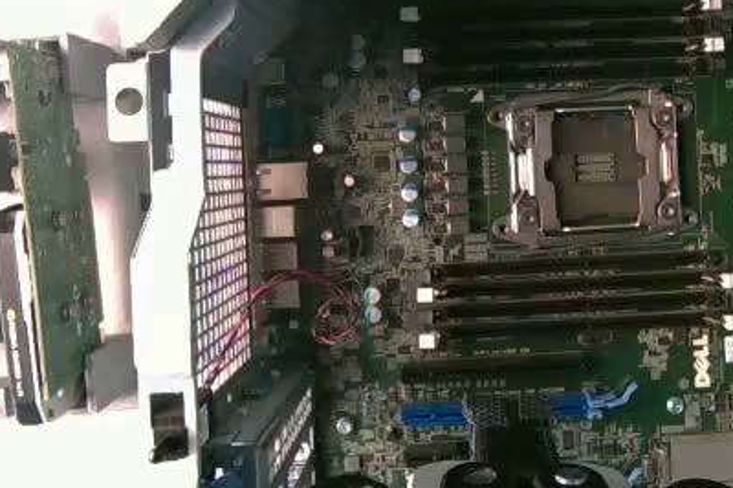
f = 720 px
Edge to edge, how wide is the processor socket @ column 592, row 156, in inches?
A grasp on the processor socket @ column 592, row 156 requires a jaw opening of about 3.2 inches.
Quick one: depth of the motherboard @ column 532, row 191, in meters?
The motherboard @ column 532, row 191 sits 0.355 meters from the camera.
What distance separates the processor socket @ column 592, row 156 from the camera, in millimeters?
The camera is separated from the processor socket @ column 592, row 156 by 360 millimeters.
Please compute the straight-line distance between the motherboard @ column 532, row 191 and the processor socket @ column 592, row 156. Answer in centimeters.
The actual distance between the motherboard @ column 532, row 191 and the processor socket @ column 592, row 156 is close to 3.5 centimeters.
